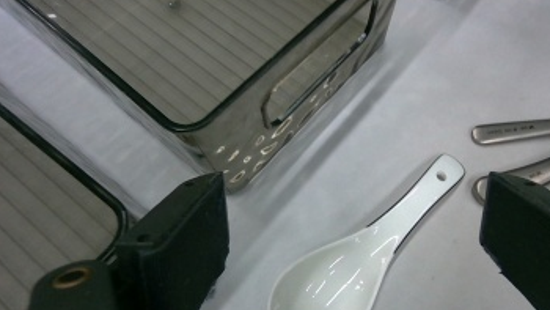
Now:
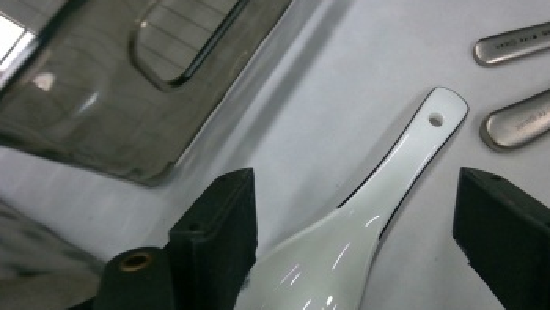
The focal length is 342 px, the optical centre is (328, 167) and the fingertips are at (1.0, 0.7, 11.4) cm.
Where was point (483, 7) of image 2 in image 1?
[480, 104]
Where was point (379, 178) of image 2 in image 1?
[398, 210]
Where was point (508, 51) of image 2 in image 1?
[496, 136]
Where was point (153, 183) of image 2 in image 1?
[232, 191]
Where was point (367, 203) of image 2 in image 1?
[389, 226]
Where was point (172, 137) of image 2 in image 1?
[255, 160]
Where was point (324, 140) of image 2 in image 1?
[359, 179]
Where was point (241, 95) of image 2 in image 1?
[303, 139]
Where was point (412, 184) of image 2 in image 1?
[420, 219]
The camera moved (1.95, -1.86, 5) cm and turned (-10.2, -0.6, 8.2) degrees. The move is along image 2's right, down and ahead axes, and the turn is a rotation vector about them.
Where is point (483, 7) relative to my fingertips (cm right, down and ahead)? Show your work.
Same point in image 1: (480, 104)
Lens distortion: small
With the camera's turn undone = (480, 104) rotated by (10.2, 0.6, -8.2) degrees = (477, 15)
Parallax in y = 15 − 7 = 8 px, too small to triangulate
Estimated depth ≈ 15.4 cm
Right of the camera = (x − centre x) × depth / focal length = (483 − 328) × 15.4 / 342 = 7.0 cm
Down from the camera = (y − centre y) × depth / focal length = (7 − 167) × 15.4 / 342 = -7.2 cm
From the fingertips = (right, down, depth) − fingertips = (7.0, -7.2, 15.4) − (1.0, 0.7, 11.4) = (6.0, -7.9, 4.0) cm
If I closed now, would that point be between the fingertips? no
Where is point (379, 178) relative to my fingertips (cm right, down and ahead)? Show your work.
Same point in image 1: (398, 210)
Lens distortion: small
With the camera's turn undone = (398, 210) rotated by (10.2, 0.6, -8.2) degrees = (403, 138)
Parallax in y = 138 − 178 = -40 px
Pixels from centre = 138 − 167 = -29 px
Depth = (focal length × move down − pixels from centre × move ahead) / parallax = (342 × (-1.86) − (-29) × 5) / (-40) = (-636.12 − (-145)) / (-40) = -491.12 / (-40) = 12.3 cm
Right of the camera = (x − centre x) × depth / focal length = (379 − 328) × 12.3 / 342 = 1.8 cm
Down from the camera = (y − centre y) × depth / focal length = (178 − 167) × 12.3 / 342 = 0.4 cm
From the fingertips = (right, down, depth) − fingertips = (1.8, 0.4, 12.3) − (1.0, 0.7, 11.4) = (0.8, -0.3, 0.9) cm
If I closed now, would that point be between the fingertips? maybe
